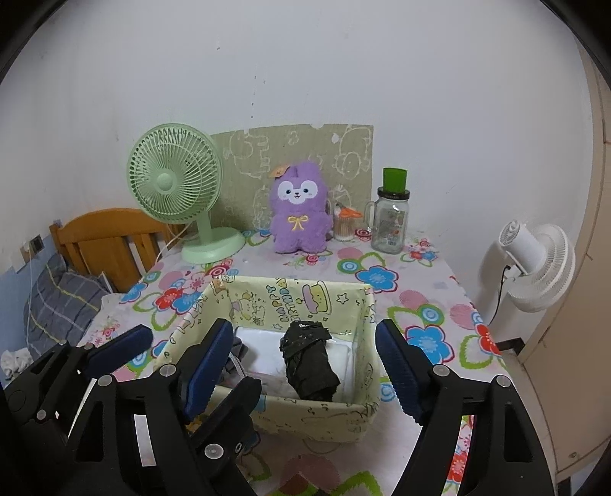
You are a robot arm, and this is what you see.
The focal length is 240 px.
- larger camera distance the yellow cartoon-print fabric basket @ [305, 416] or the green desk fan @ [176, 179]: green desk fan
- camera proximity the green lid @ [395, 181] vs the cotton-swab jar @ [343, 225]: green lid
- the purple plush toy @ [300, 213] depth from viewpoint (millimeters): 500
